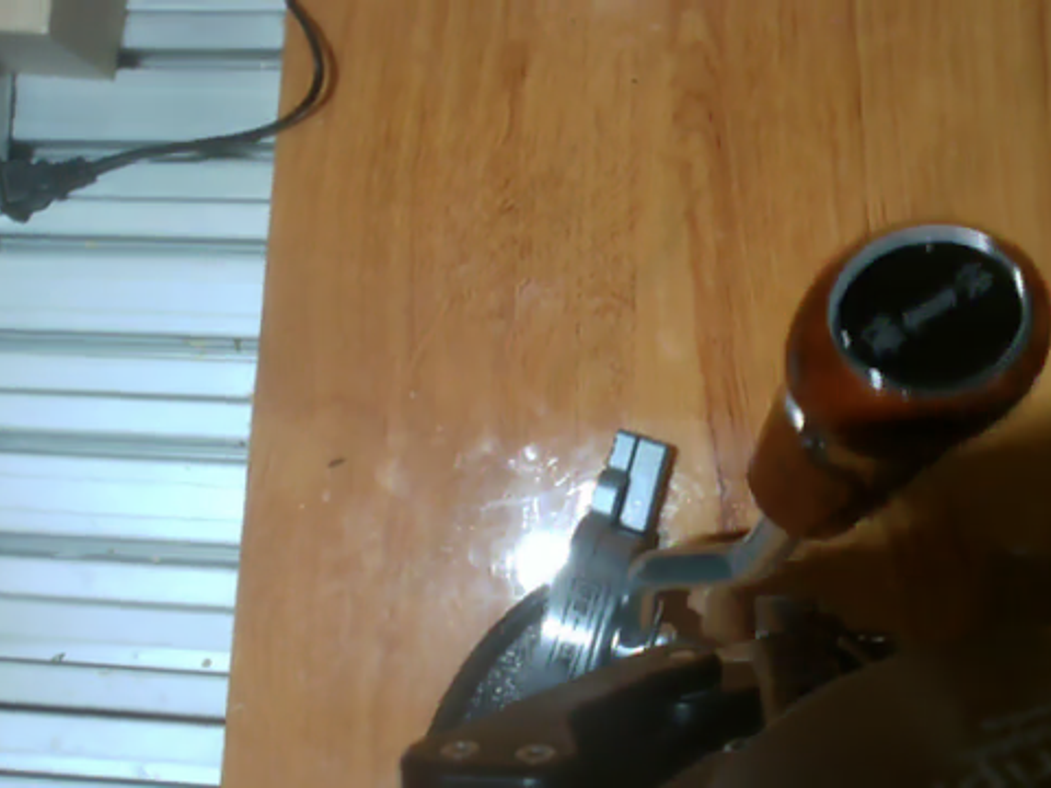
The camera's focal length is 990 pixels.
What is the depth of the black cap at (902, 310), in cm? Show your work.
Real size: about 3.2 cm
Edges: (830, 310), (1030, 310)
Apparent size = 1030 - 830 = 200 px
Depth = focal length * real size / apparent size = 990 * 3.2 / 200 = 15.8 cm
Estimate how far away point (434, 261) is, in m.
0.43
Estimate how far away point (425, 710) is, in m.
0.41
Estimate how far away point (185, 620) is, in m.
0.42
